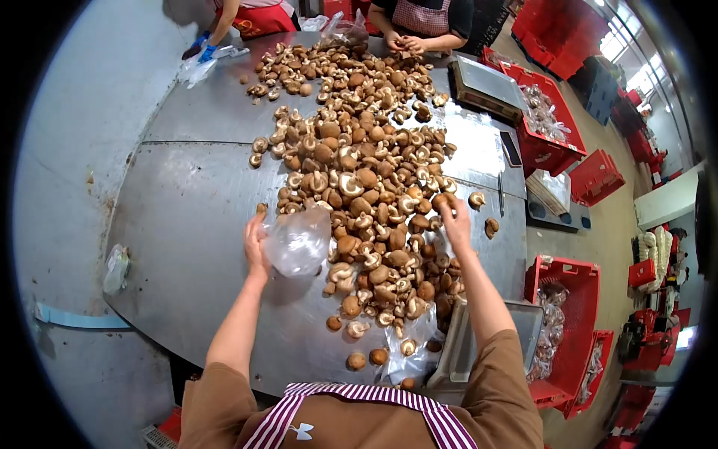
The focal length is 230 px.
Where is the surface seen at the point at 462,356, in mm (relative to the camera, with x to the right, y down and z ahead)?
(260, 352, 495)

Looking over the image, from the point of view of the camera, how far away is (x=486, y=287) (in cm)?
42.0

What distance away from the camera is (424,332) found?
1.799 ft

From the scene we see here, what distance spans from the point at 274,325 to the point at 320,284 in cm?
18.7

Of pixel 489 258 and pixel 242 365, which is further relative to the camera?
pixel 489 258

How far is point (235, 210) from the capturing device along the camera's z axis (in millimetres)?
642

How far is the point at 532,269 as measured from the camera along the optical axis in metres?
0.683

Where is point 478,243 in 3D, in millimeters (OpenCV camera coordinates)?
(375, 64, 687)

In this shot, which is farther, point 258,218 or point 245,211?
point 245,211

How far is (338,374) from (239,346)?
13.66 inches

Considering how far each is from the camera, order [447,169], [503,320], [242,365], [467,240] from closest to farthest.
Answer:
[242,365] < [503,320] < [467,240] < [447,169]

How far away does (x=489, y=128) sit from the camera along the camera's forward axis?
0.796 meters

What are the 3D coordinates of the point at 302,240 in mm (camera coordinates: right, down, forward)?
(-124, 34, 454)

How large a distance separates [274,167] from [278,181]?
54mm

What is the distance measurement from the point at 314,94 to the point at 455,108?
1.904 feet

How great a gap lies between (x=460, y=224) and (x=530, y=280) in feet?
1.564

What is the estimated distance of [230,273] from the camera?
58.5cm

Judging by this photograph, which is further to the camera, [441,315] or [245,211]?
[245,211]

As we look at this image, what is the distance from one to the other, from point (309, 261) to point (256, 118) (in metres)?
0.639

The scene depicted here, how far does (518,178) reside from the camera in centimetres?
77.4

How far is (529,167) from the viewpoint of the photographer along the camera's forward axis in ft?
3.333

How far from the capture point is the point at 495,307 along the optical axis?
380 millimetres

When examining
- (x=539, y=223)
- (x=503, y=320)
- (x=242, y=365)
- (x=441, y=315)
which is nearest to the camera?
(x=242, y=365)
